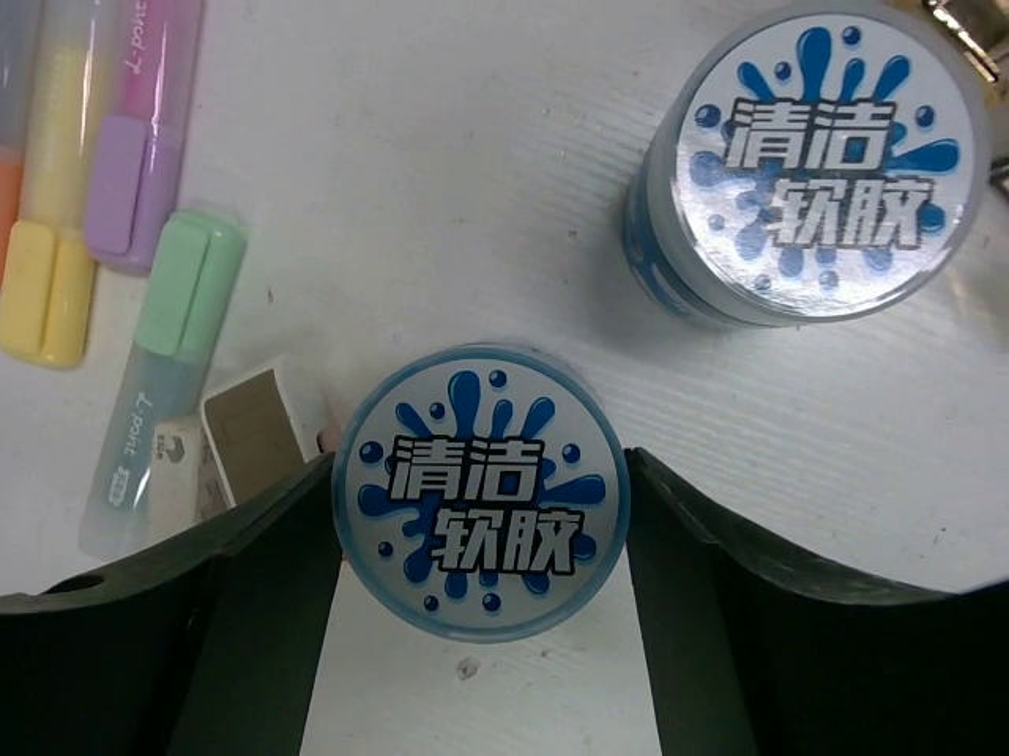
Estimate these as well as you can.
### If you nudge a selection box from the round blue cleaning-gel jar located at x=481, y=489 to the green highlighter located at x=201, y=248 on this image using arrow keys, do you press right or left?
Left

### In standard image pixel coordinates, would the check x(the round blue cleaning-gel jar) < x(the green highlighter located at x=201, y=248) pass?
No

